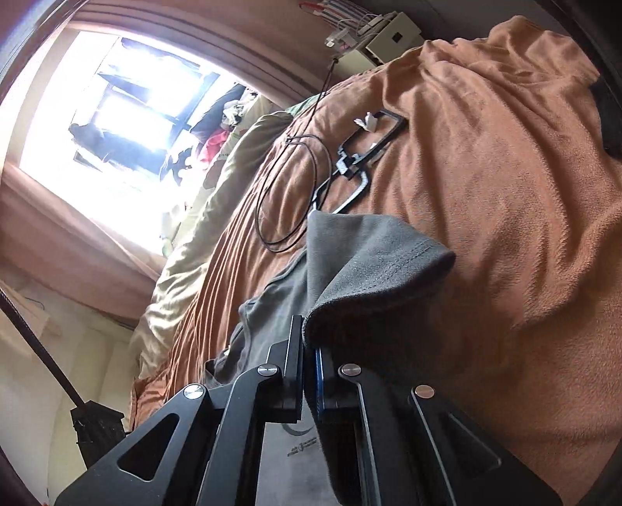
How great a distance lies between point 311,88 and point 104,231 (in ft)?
5.068

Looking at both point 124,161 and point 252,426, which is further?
point 124,161

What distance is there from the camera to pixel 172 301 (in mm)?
854

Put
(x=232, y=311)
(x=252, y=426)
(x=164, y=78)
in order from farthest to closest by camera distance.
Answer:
(x=164, y=78), (x=232, y=311), (x=252, y=426)

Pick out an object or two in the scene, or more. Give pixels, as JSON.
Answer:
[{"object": "window", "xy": [128, 129]}]

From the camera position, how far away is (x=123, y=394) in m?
1.059

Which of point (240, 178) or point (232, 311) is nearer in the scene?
point (232, 311)

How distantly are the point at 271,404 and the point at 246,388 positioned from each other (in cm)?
1.0

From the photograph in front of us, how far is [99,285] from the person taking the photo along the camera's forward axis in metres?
1.169

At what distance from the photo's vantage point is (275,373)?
0.080 m

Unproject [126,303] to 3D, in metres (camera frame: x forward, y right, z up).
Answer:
(1.283, -1.216, -0.280)

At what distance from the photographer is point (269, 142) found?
32.72 inches

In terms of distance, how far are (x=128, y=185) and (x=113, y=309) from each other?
2.912 ft

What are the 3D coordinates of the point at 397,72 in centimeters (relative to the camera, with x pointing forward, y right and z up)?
(27.0, 13.3, 28.6)

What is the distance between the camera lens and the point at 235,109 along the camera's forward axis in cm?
125.2

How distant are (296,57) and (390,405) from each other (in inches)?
60.66

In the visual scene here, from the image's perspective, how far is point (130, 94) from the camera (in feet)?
3.861

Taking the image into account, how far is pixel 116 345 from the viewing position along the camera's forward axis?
1321 mm
